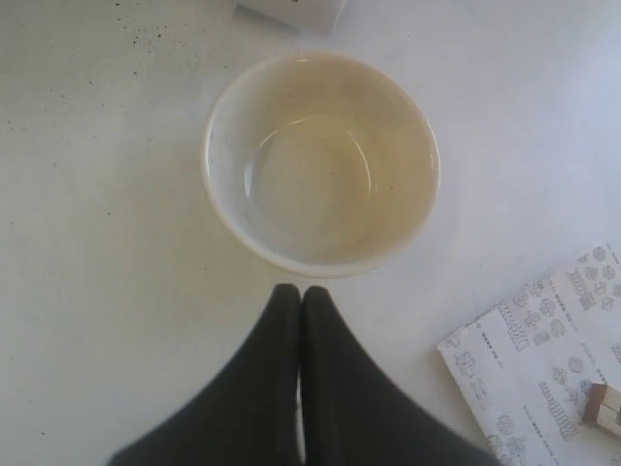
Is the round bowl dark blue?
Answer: No, the bowl is a pale cream or white colour.
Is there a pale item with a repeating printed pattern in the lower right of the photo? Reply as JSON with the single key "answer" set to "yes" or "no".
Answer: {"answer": "yes"}
So how far away from us is the printed paper at <543, 380> in this picture in centimeters?
Answer: 30.3cm.
Find the distance between pixel <483, 94> and the camera. Give it in centimeters.
Answer: 36.2cm.
Work out how far pixel <493, 80> is from the camera's viewpoint. Give it in centimeters.
Answer: 36.8cm.
Pixel <446, 49> to the printed paper at <543, 380>, how far in centimeters?
Answer: 24.3cm.
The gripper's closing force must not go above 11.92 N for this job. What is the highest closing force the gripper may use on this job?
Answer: The gripper may use a closing force of at most 11.92 N.
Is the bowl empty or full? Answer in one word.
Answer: Empty
